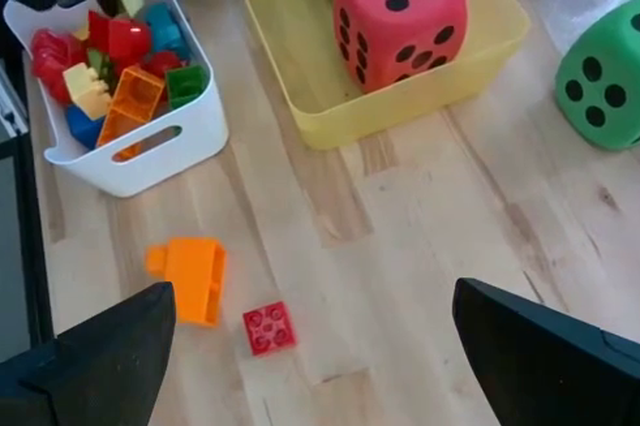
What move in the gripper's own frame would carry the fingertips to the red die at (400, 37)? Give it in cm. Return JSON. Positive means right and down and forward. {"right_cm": 7.3, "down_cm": -8.0, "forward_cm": 23.9}
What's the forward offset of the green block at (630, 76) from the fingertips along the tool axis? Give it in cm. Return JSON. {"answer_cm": 19.7}
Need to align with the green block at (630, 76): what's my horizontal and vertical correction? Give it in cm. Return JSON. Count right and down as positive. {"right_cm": 21.4, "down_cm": -5.5}
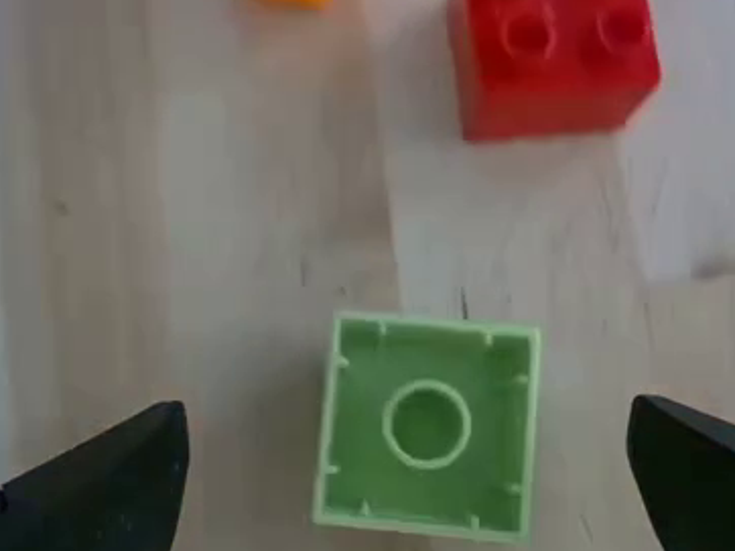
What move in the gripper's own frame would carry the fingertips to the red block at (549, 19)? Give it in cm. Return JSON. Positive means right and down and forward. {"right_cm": 2.2, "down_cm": -6.5, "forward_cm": 3.0}
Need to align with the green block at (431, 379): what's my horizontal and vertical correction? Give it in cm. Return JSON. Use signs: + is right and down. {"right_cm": 0.0, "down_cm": -1.1}
